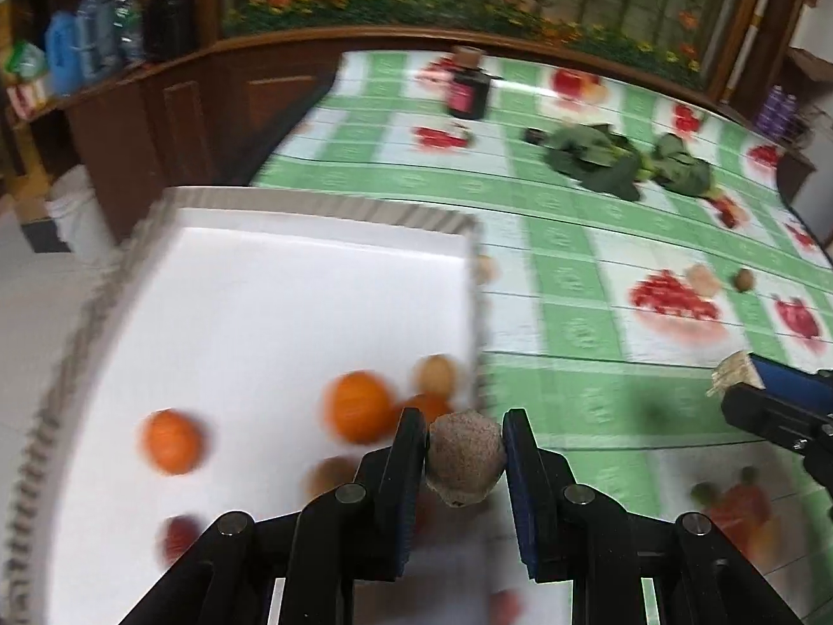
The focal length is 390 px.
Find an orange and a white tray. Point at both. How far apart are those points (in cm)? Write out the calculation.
Orange: pixel (358, 400), depth ≈ 16.3 cm
White tray: pixel (238, 301), depth ≈ 21.2 cm
Difference in the image plane ≈ 10.4 cm
Depth difference = 21.2 - 16.3 = 4.9 cm
Distance = √(difference in the image plane² + depth difference²) = √(10.4² + 4.9²) = 11.5 cm
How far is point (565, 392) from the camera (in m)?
0.220
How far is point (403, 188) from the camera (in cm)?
32.4
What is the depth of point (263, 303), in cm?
21.5
